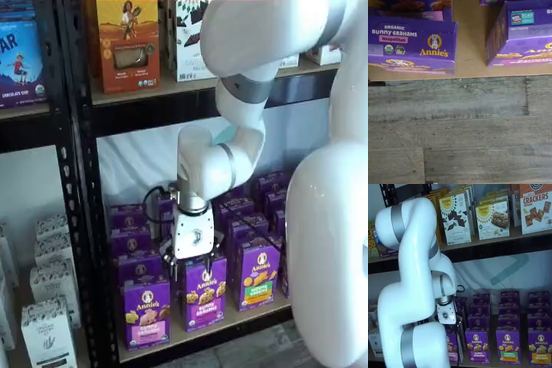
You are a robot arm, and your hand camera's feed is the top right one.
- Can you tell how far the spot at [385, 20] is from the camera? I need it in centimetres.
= 25.5
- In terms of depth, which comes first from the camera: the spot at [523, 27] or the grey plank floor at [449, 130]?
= spot at [523, 27]
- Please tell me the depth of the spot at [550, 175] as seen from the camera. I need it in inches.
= 20.3
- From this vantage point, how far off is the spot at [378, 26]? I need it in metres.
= 0.254
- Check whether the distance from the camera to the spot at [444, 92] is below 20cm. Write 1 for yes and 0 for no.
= 0
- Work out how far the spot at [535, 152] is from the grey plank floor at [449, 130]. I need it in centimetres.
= 19.5
